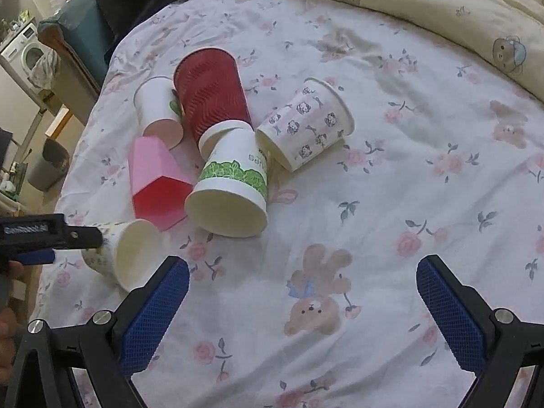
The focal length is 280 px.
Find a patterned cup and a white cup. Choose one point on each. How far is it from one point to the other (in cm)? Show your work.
Patterned cup: at (226, 201), depth ≈ 21.1 cm
White cup: at (317, 116), depth ≈ 23.8 cm
Gap across the image ≈ 10.2 cm
Depth gap = 23.8 − 21.1 = 2.7 cm
Total distance = √(gap across the image² + depth gap²) = √(10.2² + 2.7²) = 10.6 cm
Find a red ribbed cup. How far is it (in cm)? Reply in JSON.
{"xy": [206, 81], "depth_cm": 28.1}
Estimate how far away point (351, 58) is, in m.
0.358
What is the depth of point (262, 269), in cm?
22.9
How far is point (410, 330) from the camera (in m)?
0.173
